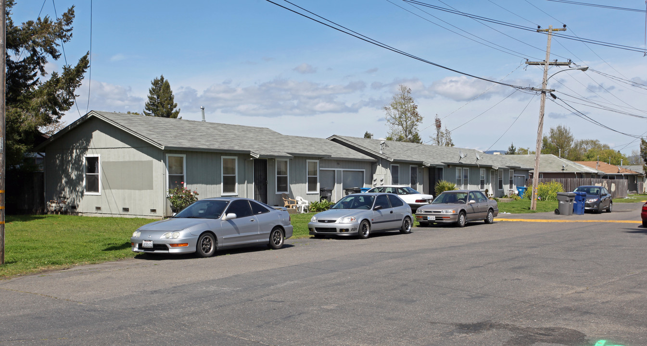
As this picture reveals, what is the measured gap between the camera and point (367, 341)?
5785 millimetres

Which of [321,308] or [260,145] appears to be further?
[260,145]

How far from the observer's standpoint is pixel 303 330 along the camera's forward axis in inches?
245

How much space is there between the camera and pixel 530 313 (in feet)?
23.2

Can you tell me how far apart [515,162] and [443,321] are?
4772 cm

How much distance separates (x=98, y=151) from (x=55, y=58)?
501cm

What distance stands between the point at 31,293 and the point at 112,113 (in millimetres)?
16671

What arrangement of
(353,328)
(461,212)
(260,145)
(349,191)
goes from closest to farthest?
(353,328)
(461,212)
(260,145)
(349,191)

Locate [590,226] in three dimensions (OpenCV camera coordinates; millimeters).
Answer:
(10622, 2130, 21047)

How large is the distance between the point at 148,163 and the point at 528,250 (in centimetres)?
1498

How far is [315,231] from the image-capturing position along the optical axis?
55.1 feet

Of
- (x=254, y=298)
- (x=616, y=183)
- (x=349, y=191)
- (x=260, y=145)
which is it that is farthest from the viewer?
(x=616, y=183)

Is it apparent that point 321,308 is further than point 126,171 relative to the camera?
No

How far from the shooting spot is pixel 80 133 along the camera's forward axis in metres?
24.3

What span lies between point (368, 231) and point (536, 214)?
16.3m

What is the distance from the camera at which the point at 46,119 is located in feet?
74.4

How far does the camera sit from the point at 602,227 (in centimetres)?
2052

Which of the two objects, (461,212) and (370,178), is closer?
(461,212)

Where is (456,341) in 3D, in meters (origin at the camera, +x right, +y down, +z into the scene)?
(1.46, 1.85, 5.82)

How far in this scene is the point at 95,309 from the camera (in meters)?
7.27

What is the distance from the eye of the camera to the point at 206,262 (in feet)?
38.4

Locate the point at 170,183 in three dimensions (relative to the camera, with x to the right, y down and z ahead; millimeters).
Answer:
(-6221, 419, 21484)

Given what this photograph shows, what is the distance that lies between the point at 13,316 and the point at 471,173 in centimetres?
3984
